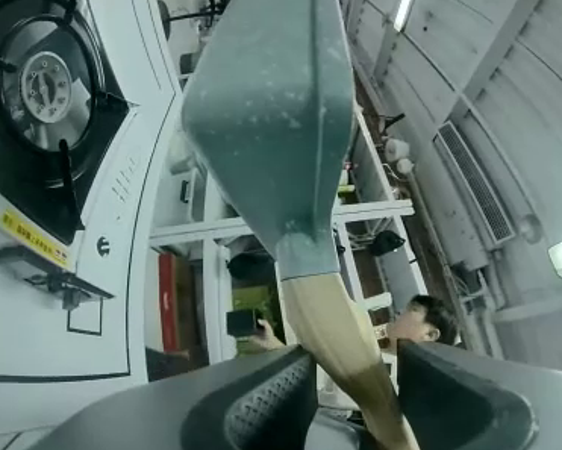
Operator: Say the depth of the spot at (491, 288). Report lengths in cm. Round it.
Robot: Approx. 132 cm.
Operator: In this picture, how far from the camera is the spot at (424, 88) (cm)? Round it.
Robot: Approx. 221 cm.
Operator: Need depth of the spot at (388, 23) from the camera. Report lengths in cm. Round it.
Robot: Approx. 226 cm.
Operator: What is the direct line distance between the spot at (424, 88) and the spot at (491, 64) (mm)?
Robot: Approx. 1122 mm.
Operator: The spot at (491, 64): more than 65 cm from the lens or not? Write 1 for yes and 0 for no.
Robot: 1
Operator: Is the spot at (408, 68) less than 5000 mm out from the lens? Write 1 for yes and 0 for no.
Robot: 1
